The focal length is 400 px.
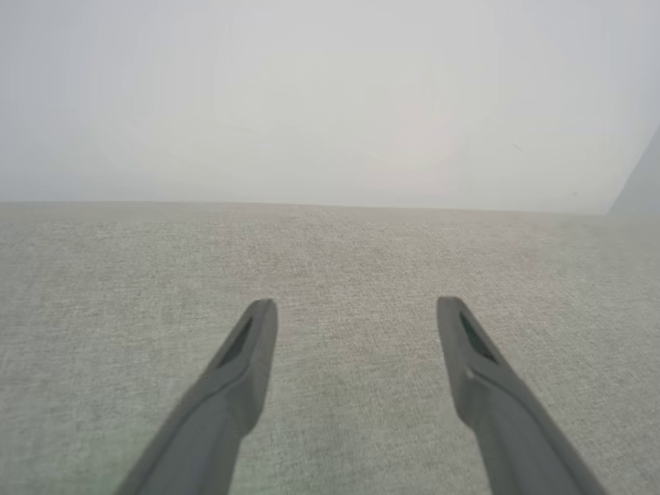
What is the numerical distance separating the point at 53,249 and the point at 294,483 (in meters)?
0.198

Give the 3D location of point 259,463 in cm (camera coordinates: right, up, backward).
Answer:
(-2.6, -8.0, -15.1)

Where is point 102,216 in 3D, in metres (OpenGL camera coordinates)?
(-0.153, 0.021, -0.281)

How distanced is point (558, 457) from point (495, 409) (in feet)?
0.043

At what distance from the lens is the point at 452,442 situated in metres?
0.163

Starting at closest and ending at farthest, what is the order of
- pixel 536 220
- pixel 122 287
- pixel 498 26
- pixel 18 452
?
pixel 18 452 → pixel 122 287 → pixel 536 220 → pixel 498 26

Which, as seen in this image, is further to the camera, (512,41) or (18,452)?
(512,41)

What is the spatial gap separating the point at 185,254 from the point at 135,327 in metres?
0.063

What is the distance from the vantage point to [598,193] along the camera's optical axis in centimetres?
65.9

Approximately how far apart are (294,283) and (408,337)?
7.2 centimetres

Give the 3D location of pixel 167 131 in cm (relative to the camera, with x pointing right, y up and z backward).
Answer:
(-17.0, 12.2, -43.4)

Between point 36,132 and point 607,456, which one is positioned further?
point 36,132

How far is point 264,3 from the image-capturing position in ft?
1.257

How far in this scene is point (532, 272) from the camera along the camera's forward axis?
265mm

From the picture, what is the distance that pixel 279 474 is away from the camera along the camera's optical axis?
14.8 cm

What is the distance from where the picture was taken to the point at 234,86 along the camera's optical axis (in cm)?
42.3

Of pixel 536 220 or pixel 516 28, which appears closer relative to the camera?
pixel 536 220

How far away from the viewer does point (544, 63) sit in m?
0.491

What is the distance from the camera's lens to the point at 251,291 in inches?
8.98

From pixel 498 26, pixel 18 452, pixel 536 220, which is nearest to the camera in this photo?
pixel 18 452

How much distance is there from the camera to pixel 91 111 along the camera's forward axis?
0.406 meters

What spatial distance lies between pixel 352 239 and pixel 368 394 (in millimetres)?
126

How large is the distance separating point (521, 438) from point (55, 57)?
0.462m
